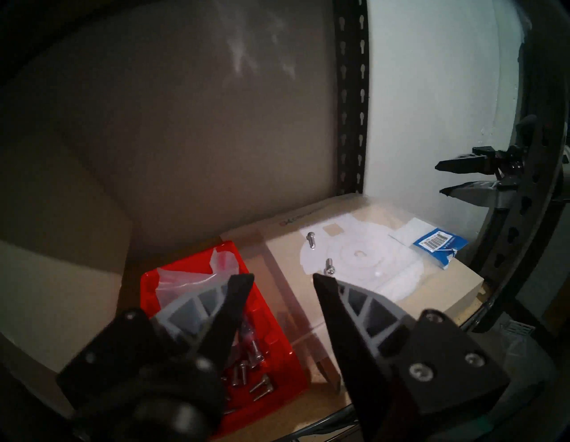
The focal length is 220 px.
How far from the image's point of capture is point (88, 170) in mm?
239

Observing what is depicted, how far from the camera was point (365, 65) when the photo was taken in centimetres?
31.0

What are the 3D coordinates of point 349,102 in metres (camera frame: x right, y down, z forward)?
(0.114, -0.201, 0.355)

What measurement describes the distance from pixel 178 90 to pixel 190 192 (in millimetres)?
149

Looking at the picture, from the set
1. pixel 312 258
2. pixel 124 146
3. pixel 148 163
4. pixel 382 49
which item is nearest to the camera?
pixel 312 258

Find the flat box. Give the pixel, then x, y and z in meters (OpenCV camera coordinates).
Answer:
[446, 286], at (0.159, 0.065, 0.190)

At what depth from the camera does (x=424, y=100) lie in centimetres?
43.7

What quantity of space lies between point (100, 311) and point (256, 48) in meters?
0.35

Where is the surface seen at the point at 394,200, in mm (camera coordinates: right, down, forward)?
(294, -51, 554)

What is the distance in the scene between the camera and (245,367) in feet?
0.59

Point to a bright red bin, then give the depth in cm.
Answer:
(271,333), 15.2 cm

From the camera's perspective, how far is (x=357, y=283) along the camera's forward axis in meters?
0.21

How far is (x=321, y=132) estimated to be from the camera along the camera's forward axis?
15.01 inches

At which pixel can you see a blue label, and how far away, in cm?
(440, 245), 22.9 cm

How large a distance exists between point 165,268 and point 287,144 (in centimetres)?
26.9

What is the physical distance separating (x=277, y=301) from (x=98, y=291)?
0.16 meters

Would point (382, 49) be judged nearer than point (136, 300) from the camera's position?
No

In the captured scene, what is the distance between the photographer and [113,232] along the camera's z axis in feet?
0.76

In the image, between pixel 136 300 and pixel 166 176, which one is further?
pixel 166 176

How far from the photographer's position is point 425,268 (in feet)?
0.70
